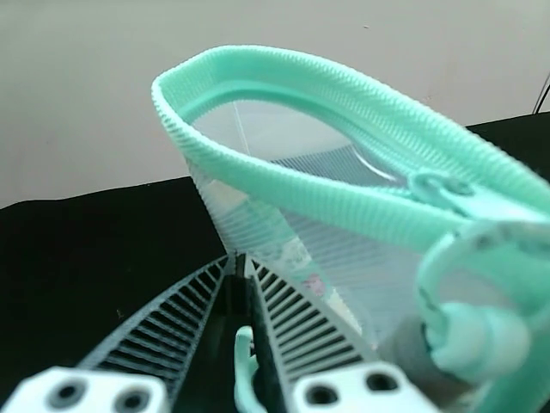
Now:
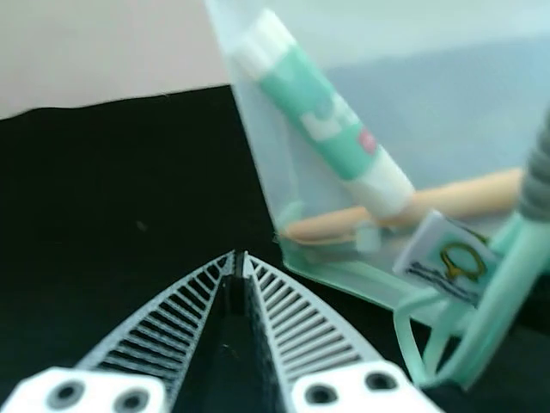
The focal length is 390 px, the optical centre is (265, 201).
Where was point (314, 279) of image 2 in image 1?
hidden
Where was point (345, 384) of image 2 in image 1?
on the gripper
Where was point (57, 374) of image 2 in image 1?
on the gripper
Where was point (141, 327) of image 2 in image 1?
on the gripper
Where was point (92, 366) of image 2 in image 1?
on the gripper
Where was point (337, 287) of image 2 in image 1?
hidden
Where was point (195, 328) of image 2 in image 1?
on the gripper
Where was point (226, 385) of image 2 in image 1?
out of view
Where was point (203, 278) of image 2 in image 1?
on the gripper
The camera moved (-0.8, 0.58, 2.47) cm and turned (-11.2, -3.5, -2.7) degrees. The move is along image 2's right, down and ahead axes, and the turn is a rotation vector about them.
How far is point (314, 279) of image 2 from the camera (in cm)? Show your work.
Match in image 1: hidden, so can't triangulate
Depth by eye: about 25.0 cm
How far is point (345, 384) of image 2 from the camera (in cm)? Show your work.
Match in image 1: it moves with the camera, so can't triangulate
Depth by eye: about 7.2 cm
